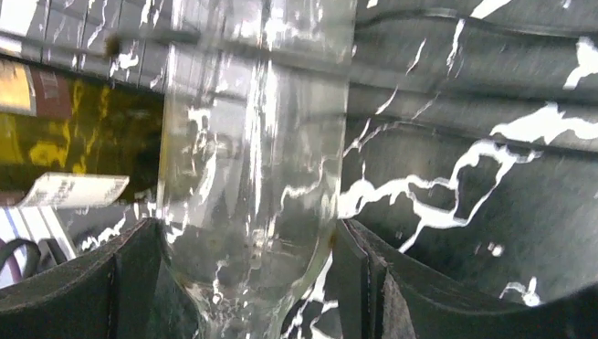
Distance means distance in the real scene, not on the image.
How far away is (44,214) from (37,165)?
20.4 centimetres

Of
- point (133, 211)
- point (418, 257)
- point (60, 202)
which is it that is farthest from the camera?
point (133, 211)

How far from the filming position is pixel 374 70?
0.567 feet

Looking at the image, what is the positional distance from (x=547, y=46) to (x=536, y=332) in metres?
0.128

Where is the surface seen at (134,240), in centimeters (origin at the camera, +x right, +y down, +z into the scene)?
(-4.8, 2.1, 11.2)

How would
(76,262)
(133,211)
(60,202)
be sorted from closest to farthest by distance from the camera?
1. (76,262)
2. (60,202)
3. (133,211)

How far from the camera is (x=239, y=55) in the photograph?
0.413 feet

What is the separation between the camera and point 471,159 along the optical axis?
151mm

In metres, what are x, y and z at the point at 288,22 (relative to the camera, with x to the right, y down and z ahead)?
(-0.004, -0.048, 0.129)

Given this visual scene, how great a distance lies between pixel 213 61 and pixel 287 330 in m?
0.131

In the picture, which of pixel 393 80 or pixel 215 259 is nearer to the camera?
pixel 215 259

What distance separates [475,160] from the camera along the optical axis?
15.0 cm

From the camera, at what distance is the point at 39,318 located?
0.063 meters

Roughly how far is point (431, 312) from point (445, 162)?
4.06 inches

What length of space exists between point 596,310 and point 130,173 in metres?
0.203

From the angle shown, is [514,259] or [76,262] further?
[514,259]

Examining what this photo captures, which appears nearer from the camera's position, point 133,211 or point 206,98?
point 206,98

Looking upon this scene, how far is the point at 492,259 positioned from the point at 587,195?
3.6 cm

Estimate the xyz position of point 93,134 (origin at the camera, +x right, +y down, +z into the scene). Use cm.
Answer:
(-9.8, -1.7, 18.2)

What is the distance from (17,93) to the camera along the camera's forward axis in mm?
153

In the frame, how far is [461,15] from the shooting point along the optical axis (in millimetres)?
155

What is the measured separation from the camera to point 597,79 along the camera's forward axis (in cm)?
13.3

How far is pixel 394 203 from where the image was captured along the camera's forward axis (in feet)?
0.541
